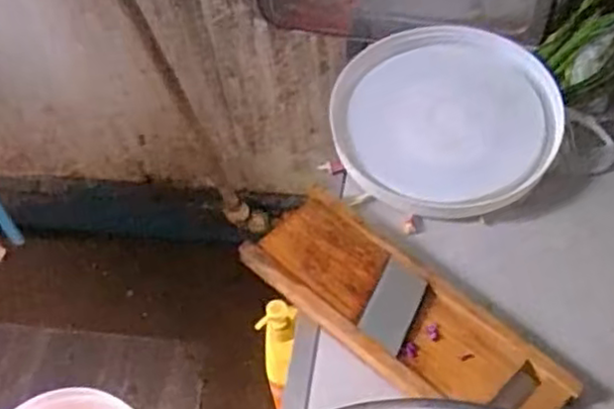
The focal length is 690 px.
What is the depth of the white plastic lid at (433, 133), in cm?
70.6
